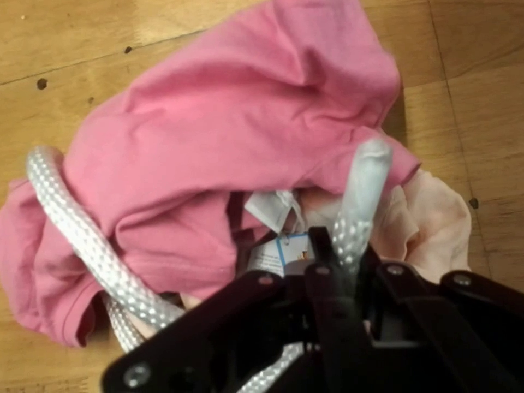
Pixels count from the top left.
(1) Measure the white paper tag at [265, 205] to the pink cloth at [246, 118], straight line. In centimetres, please. Roughly is fine.
Solution: 4
